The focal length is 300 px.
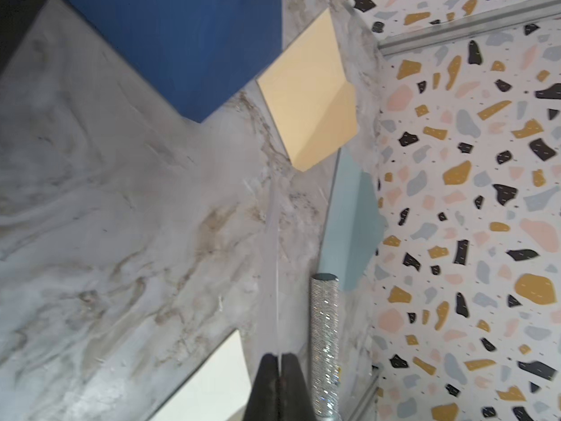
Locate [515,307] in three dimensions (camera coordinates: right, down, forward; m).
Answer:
(0.470, 0.180, 0.606)

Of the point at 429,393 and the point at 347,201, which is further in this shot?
the point at 429,393

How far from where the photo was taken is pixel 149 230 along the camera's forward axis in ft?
0.757

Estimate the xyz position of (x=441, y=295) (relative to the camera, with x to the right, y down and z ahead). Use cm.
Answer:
(35.8, 17.6, 67.4)

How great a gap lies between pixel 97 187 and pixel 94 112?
4.6 cm

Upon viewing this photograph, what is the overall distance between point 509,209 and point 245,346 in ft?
1.901

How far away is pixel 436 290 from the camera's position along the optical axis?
67.7cm

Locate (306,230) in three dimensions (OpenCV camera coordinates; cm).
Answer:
(3.7, 2.7, 42.9)

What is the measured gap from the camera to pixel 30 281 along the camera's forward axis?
0.174 metres

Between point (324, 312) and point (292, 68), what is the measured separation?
0.310 m

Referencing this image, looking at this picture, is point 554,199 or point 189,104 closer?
point 189,104

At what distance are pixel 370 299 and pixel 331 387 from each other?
0.277m

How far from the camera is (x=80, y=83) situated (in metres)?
0.186

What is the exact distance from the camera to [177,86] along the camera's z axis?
23.9 cm

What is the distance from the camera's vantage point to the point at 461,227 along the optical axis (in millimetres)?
644

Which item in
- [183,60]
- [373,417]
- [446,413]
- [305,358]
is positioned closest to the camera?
[183,60]

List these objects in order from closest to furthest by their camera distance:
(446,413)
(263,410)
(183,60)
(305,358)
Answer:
(263,410), (183,60), (305,358), (446,413)

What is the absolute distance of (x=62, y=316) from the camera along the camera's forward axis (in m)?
0.189

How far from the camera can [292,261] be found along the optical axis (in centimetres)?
40.3

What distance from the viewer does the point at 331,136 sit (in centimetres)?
42.3

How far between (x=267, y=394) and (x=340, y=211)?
0.455m

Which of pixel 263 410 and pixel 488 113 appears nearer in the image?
pixel 263 410

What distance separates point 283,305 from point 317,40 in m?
0.342
